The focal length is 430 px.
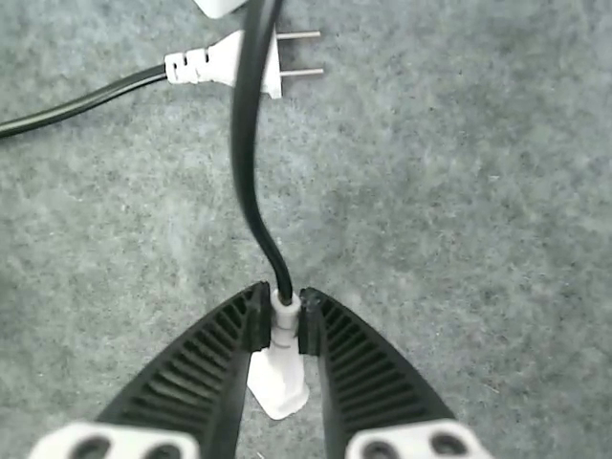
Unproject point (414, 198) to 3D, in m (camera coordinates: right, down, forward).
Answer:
(0.040, -0.010, 0.156)

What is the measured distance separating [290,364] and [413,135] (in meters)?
0.09

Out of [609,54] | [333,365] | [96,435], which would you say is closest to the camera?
[96,435]

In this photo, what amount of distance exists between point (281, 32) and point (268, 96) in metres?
0.02

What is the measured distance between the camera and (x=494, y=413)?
15.7cm

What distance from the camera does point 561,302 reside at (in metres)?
0.15

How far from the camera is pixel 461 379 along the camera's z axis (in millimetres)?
157

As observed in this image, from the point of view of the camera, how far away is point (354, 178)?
6.16 inches

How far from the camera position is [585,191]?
153mm

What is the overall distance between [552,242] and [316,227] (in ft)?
0.27

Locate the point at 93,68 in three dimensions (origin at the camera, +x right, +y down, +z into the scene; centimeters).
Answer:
(-7.9, -5.9, 16.5)

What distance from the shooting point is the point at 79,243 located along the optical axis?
0.17 m

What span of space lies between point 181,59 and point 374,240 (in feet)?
0.31

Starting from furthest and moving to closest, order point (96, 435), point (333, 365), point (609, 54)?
point (609, 54) → point (333, 365) → point (96, 435)

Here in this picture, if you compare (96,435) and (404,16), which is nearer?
(96,435)

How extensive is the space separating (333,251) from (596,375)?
4.07 inches

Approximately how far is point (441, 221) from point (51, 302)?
0.15 meters

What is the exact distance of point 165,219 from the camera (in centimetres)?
16.5

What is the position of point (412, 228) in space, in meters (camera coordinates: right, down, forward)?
(0.040, 0.001, 0.156)

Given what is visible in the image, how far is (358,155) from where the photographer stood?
0.16 m

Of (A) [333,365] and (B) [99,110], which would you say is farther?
(B) [99,110]

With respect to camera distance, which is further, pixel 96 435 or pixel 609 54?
pixel 609 54

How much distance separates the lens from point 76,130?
6.60 inches
